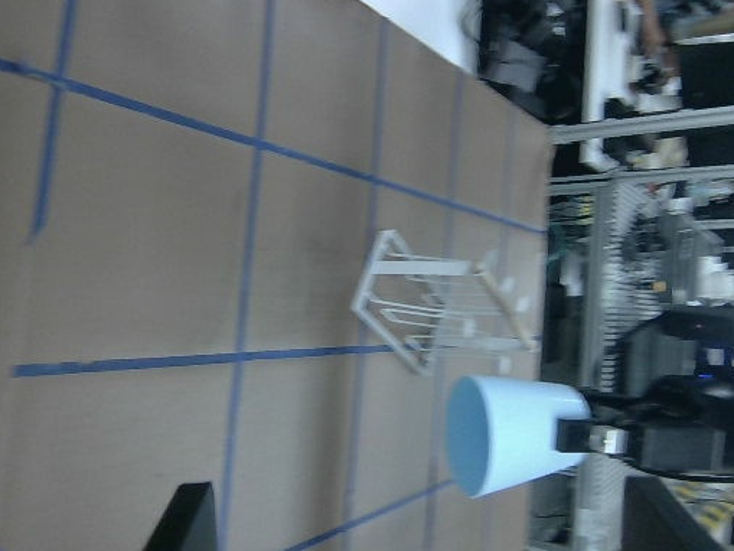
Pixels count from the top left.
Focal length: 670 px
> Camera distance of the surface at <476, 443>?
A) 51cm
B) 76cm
A) 51cm
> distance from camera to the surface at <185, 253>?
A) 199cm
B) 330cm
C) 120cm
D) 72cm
D) 72cm
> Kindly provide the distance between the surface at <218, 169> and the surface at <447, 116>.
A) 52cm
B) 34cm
A) 52cm
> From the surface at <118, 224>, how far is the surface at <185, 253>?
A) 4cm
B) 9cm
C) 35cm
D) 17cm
B) 9cm
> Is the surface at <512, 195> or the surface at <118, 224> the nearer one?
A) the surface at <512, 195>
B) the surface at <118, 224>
B) the surface at <118, 224>
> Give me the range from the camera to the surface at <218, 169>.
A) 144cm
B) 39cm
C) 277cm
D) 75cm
D) 75cm
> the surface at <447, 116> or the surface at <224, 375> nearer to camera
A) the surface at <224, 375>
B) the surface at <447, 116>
A) the surface at <224, 375>
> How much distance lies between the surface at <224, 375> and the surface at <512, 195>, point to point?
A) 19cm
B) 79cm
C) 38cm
B) 79cm
